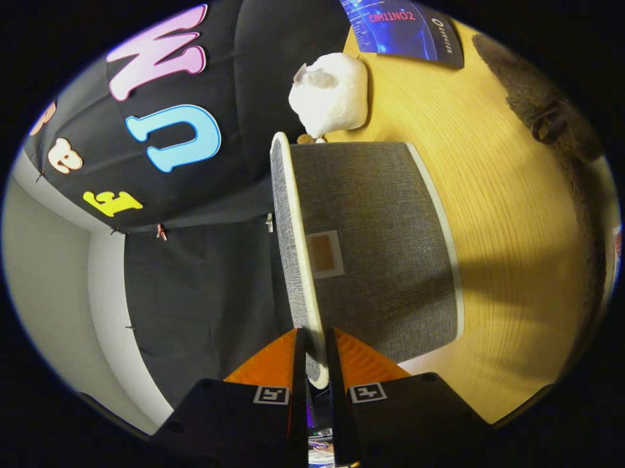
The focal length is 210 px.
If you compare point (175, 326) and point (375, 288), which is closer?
point (375, 288)

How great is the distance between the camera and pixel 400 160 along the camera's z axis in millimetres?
208

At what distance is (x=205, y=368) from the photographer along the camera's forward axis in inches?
32.59

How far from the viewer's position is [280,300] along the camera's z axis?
101.9 centimetres

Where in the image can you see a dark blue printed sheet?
[407, 29]

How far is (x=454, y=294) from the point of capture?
0.175m

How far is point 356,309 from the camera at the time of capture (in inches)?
6.35

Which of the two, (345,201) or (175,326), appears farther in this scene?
(175,326)

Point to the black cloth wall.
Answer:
(198, 273)

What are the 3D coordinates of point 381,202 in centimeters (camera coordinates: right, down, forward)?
(6.4, -3.4, 18.9)

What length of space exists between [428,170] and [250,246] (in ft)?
3.372

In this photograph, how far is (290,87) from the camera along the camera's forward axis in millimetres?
464

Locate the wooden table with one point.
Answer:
[517,247]

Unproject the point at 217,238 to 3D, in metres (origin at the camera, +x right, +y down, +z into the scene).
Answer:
(-0.536, 0.023, 1.118)

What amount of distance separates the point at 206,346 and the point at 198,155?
105.9cm

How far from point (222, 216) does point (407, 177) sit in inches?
43.10

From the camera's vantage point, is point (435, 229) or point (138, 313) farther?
point (138, 313)

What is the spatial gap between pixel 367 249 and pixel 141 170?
953mm

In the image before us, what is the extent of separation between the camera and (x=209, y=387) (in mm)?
58

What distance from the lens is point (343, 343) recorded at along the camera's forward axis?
0.114 meters
